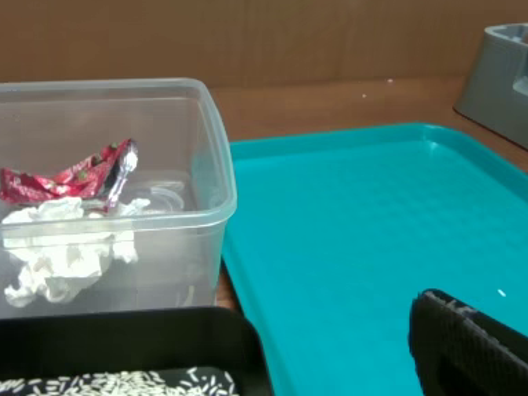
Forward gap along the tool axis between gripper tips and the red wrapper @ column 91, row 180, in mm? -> 211 mm.
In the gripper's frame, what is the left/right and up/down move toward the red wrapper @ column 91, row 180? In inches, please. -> Left: 3.1 in, down: 3.6 in.
